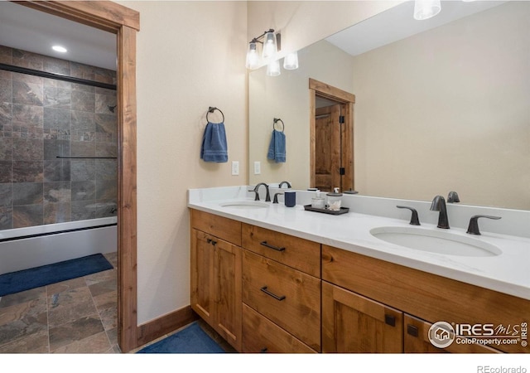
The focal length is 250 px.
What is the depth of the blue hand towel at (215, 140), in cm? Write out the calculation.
Edges: (214, 122), (214, 162)
Physical size ≈ 30.0 cm
Apparent size = 162 - 122 = 40 px
Distance = focal length × physical size / apparent size = 250 × 30.0 / 40 = 187.5 cm
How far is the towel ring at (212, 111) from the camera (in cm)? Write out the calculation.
Edges: (205, 115), (224, 115)
Physical size ≈ 14.4 cm
Apparent size = 224 - 205 = 19 px
Distance = focal length × physical size / apparent size = 250 × 14.4 / 19 = 189.5 cm
